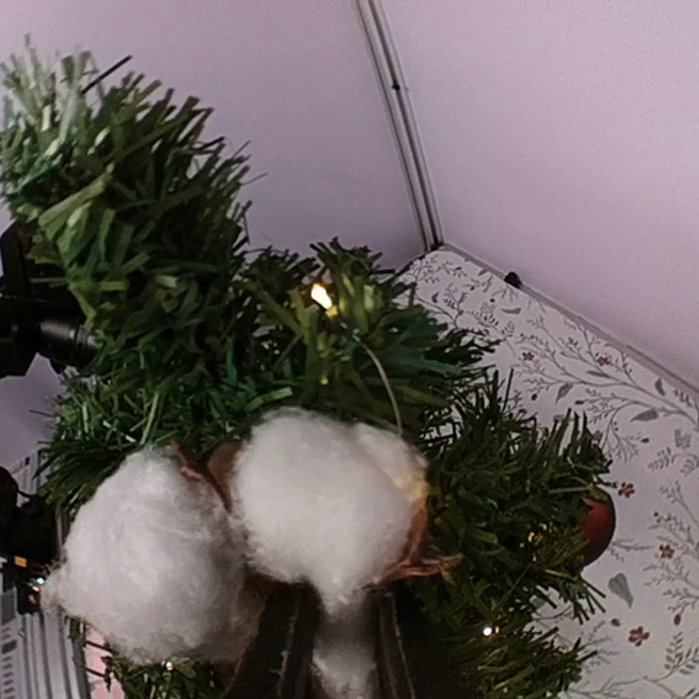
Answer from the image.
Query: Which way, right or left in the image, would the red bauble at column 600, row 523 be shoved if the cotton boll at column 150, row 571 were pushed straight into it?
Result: right
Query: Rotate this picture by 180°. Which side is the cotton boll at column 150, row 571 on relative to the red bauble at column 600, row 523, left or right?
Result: right
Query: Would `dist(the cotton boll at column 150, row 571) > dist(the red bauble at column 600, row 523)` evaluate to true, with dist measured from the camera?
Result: no
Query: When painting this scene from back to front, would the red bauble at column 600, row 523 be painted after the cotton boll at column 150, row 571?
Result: no
